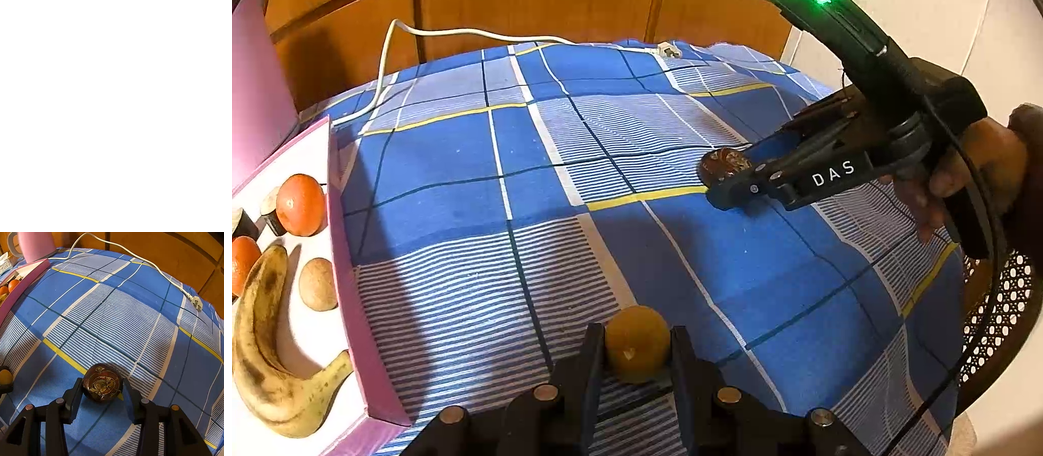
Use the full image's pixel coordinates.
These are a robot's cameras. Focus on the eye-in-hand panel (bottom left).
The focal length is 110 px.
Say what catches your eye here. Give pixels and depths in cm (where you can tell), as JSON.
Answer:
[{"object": "dark brown round fruit", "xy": [102, 384], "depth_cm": 9.9}, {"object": "plug", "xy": [196, 302]}, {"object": "pink kettle", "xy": [35, 244]}, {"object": "tissue box", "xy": [3, 265]}]

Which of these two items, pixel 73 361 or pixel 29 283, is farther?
pixel 29 283

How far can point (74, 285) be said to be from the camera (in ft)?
0.611

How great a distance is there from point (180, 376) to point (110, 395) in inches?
4.48

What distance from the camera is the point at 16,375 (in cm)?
10.2

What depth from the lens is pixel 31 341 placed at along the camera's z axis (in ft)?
0.423

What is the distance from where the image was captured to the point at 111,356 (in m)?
0.135

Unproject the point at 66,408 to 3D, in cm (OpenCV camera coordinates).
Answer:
(-3.4, 4.9, 6.4)

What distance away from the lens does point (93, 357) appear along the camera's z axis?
13.2cm

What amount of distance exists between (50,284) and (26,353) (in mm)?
168

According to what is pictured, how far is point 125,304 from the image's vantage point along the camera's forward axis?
0.175 metres

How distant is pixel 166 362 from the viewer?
0.140 metres

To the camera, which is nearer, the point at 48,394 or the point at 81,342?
the point at 48,394

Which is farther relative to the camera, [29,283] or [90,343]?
[29,283]

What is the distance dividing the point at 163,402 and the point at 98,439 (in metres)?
0.098

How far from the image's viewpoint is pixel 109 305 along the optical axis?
0.560 feet

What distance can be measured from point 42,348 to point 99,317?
0.317 feet

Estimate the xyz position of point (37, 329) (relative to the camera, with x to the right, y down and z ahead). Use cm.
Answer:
(-11.7, -2.6, 13.8)
